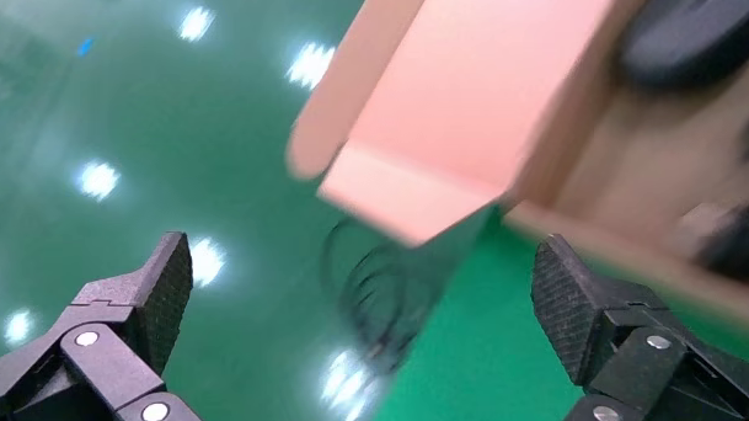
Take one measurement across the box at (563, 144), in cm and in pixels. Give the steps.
True span ~ 29.9 cm
Opposite edges: (289, 144), (743, 144)
Span in pixels = 743 - 289 = 454 px
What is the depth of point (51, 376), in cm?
10.3
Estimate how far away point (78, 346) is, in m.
0.103
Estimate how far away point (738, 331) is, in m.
0.265
